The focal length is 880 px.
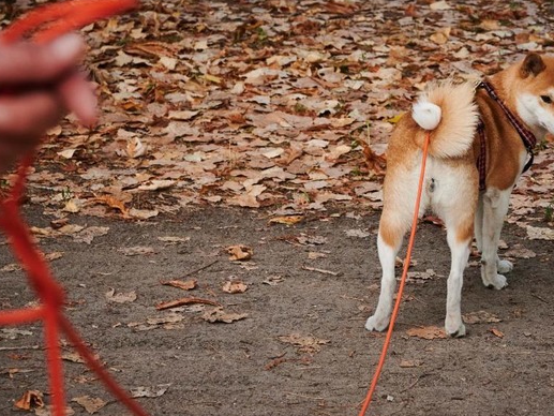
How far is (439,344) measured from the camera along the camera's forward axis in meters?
4.73

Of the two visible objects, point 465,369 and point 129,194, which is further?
point 129,194

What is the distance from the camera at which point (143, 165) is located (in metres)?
7.28

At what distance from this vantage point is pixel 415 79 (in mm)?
9294

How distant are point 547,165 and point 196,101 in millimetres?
3343

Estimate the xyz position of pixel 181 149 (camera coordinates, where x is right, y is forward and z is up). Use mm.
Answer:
(-817, 7620, 501)

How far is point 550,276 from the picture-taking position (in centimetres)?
562

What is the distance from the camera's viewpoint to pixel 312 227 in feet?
20.6

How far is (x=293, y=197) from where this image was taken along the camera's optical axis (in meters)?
6.80

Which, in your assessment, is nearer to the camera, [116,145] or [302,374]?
[302,374]

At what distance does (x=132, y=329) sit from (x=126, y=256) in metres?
1.04

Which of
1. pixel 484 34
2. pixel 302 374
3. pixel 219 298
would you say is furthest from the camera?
pixel 484 34

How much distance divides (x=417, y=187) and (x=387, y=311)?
72cm

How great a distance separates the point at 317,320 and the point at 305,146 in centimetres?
302

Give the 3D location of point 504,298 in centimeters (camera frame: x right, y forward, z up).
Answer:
(139, 534, -55)

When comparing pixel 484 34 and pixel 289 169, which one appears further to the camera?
pixel 484 34

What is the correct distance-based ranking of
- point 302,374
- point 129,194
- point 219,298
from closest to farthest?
point 302,374
point 219,298
point 129,194

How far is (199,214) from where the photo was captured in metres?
6.47

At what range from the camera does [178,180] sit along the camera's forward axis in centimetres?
703

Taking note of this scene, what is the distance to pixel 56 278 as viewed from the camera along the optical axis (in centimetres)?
533

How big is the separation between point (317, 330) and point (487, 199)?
132 cm

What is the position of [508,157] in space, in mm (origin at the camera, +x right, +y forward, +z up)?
(1377, 5205, 303)

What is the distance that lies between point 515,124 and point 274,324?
74.4 inches
